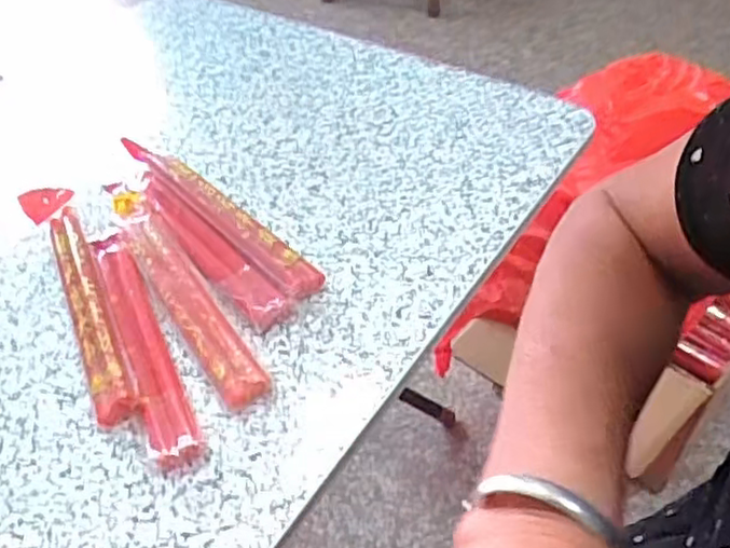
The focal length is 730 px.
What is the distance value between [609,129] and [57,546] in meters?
0.839

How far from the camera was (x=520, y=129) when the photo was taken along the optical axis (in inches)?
31.34

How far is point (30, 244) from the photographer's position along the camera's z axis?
715 mm

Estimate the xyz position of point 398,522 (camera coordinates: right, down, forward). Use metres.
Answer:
(0.052, 0.389, 1.143)

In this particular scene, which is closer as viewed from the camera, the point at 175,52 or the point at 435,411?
the point at 175,52

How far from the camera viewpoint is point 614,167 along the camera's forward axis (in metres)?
1.010

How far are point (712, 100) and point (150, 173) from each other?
79.3cm

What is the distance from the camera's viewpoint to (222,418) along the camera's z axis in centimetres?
57.5

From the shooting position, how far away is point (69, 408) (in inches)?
23.32

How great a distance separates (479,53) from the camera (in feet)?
6.426

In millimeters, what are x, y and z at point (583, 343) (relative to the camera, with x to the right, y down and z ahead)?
(98, 31, 328)

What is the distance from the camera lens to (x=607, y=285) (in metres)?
0.341

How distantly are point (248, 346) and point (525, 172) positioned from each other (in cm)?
33.6

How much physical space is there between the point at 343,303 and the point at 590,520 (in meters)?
0.403

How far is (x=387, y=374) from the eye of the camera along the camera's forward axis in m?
0.593

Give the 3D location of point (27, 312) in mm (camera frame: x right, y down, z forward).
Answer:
(-306, 35, 662)

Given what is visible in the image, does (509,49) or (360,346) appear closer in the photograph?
(360,346)

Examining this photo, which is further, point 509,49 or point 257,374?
point 509,49

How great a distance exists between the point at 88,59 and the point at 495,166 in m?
0.858

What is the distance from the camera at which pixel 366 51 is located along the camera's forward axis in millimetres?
914

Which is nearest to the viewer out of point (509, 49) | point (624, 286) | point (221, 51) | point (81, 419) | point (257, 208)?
point (624, 286)

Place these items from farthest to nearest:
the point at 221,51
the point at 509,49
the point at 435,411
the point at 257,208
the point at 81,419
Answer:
1. the point at 509,49
2. the point at 435,411
3. the point at 221,51
4. the point at 257,208
5. the point at 81,419

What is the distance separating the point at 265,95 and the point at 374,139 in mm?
157
